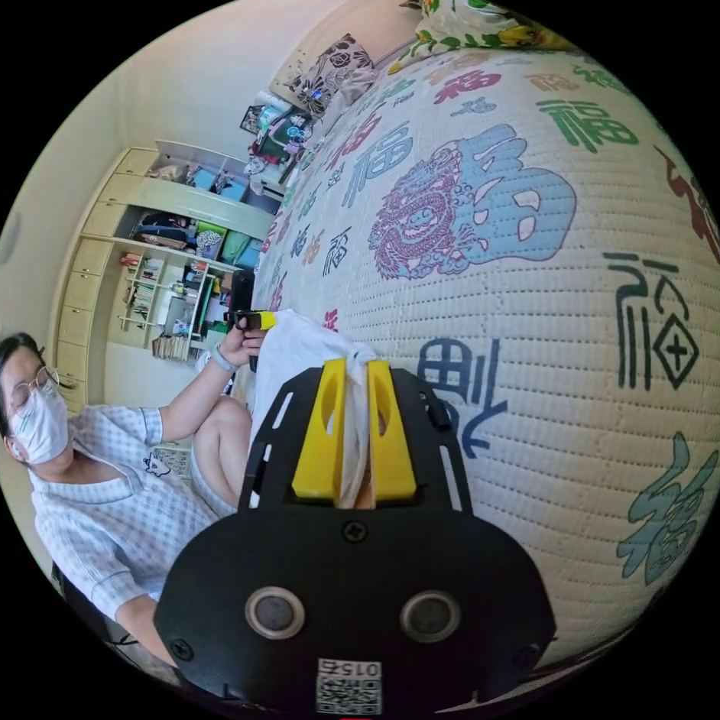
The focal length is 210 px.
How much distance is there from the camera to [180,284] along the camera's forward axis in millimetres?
2133

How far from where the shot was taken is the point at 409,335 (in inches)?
6.29

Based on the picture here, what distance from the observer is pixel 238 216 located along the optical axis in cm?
205.3

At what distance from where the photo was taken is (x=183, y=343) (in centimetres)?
202.0

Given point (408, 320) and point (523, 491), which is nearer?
point (523, 491)

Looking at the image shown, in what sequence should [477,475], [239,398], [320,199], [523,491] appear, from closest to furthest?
1. [523,491]
2. [477,475]
3. [320,199]
4. [239,398]

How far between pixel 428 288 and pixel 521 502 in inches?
6.02

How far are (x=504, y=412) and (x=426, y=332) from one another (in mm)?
75

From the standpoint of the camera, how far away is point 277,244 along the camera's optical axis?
2.212 ft

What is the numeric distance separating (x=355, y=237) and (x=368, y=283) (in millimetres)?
88

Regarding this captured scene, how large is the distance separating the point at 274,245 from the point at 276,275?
0.945ft

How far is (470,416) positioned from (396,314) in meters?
0.098

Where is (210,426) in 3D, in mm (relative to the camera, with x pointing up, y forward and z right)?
(-160, 429, -361)

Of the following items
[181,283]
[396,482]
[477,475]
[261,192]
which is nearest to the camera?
[396,482]

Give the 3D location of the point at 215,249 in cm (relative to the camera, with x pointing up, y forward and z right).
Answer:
(135.0, 205.9, -174.1)

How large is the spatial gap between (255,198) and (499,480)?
128.85 inches

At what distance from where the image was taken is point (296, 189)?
0.750 m

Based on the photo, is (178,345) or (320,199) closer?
(320,199)

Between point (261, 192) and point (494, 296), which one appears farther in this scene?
point (261, 192)

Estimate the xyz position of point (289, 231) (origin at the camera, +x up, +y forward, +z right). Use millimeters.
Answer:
(378, 546, -206)

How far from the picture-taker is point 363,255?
224 mm

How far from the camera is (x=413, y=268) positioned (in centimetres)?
16.6

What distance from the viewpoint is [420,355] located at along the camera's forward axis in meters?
0.150
